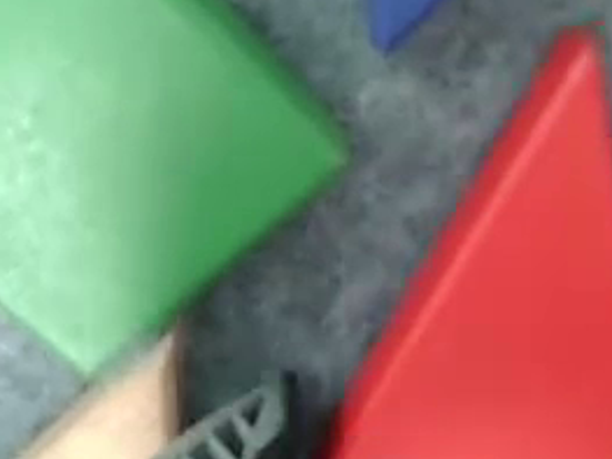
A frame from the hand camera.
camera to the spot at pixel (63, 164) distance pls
Roughly 3.8 inches from the viewpoint.
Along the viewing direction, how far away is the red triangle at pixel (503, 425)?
Its depth is about 4.2 inches.
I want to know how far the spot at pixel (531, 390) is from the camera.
Its depth is about 4.1 inches.
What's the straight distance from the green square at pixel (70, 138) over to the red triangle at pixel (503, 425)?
It's about 2.0 inches.
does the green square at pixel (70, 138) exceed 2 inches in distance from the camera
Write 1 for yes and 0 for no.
1
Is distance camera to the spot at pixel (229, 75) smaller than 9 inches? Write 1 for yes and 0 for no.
1
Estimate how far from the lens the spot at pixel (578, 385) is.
Depth: 4.1 inches.
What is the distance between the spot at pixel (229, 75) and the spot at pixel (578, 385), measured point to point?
Roughly 1.8 inches.
